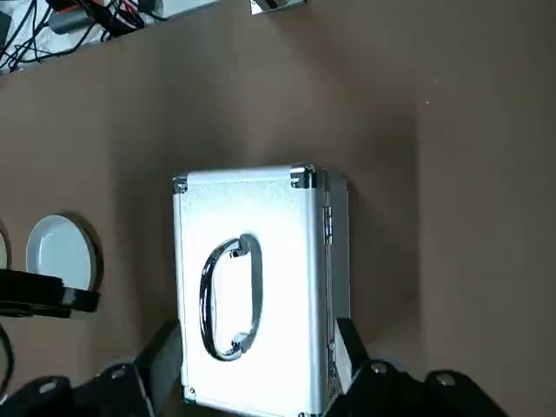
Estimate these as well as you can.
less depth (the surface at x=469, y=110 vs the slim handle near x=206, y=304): slim handle near x=206, y=304
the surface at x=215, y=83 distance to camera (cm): 50.7
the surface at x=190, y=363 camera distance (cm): 34.9
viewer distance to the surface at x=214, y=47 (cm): 50.6
